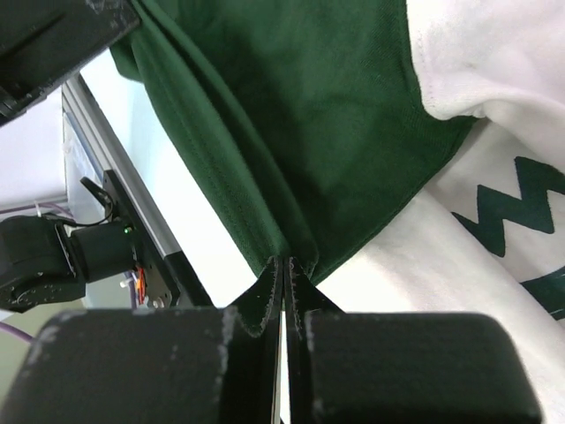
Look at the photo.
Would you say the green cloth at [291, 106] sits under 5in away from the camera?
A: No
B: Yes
A
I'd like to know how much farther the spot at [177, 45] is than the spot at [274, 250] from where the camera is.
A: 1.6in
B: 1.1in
A
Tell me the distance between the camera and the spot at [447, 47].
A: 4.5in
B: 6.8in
A
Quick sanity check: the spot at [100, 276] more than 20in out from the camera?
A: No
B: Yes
A
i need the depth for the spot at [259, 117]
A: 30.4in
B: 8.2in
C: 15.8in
B
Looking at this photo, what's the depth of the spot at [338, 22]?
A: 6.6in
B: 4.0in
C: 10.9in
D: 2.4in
A
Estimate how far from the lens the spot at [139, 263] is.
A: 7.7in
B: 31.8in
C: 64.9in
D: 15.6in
D
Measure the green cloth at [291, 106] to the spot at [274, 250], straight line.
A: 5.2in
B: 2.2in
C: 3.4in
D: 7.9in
C
